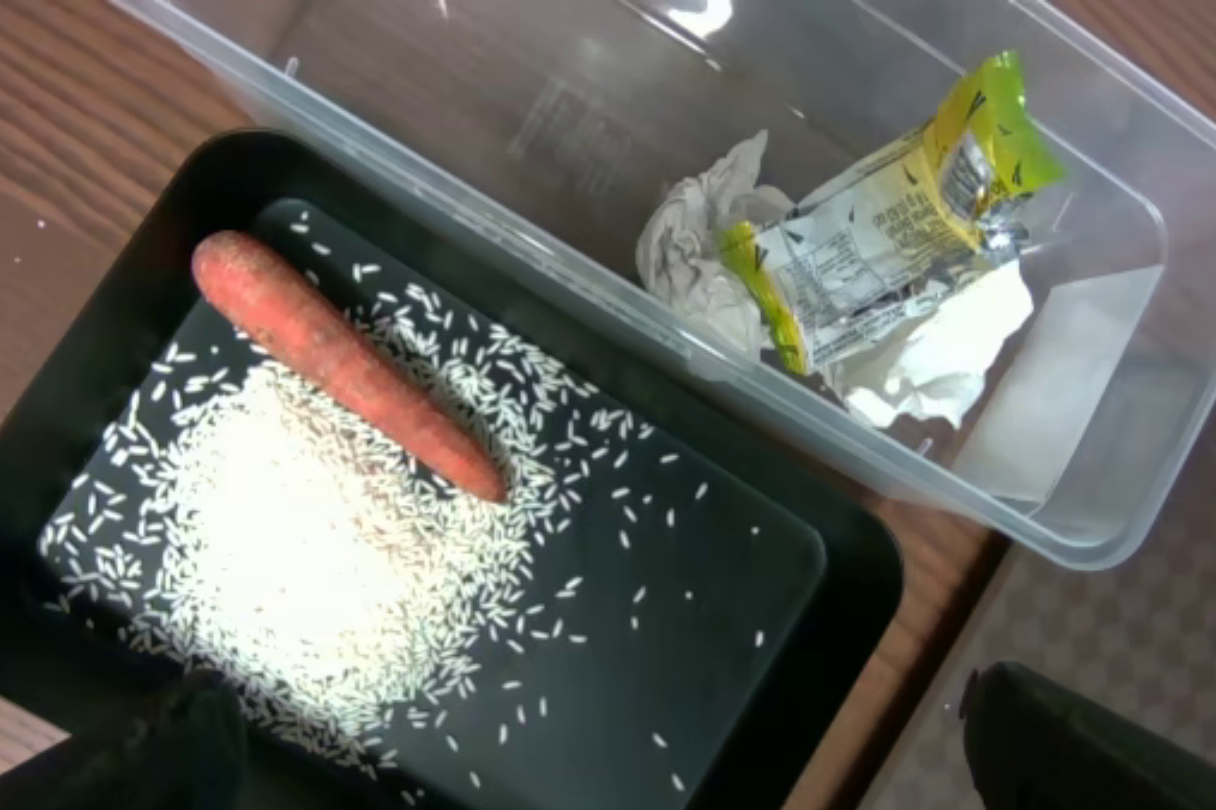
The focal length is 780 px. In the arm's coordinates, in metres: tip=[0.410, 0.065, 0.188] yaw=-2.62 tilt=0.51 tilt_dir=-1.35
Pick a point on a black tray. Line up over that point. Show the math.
Black tray: pixel (761, 698)
Going straight down, the gripper lands at: (507, 540)
Gap right in the image ≈ 0.098 m
Gap up in the image ≈ -0.061 m
Image right, in the arm's axes = (cos(yaw), sin(yaw)) = (cos(-2.62), sin(-2.62)) = (-0.867, -0.498)
Image up, in the arm's axes = (-sin(yaw), cos(yaw)) = (0.498, -0.867)
Move = gap right · image right + gap up · image up = 0.098 · (-0.867, -0.498) + (-0.061) · (0.498, -0.867) = (-0.115, 0.004) m
New position = tip + move = (0.410, 0.065) + (-0.115, 0.004) = (0.295, 0.069) m
Distance to move = √((-0.115)² + 0.004²) = 0.115 m
Lined up before the move (within 0.02 m)? 0.115 ≥ 0.02, so no
